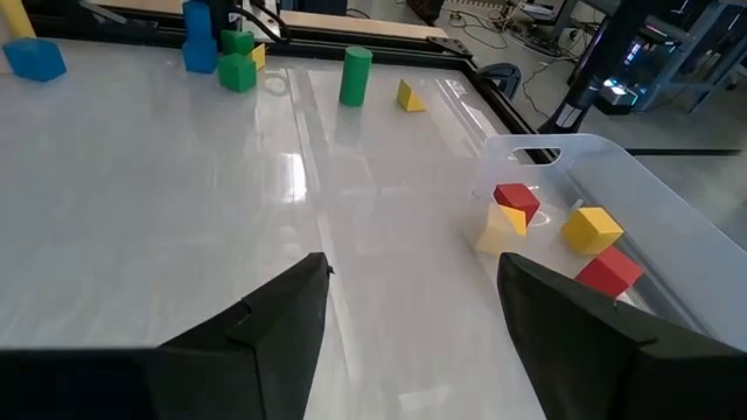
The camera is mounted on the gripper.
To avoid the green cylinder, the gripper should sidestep right.
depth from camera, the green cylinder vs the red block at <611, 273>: farther
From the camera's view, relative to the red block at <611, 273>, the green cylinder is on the left.
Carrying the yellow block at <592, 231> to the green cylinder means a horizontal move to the left in the frame.
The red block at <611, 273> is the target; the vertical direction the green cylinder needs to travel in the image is down.
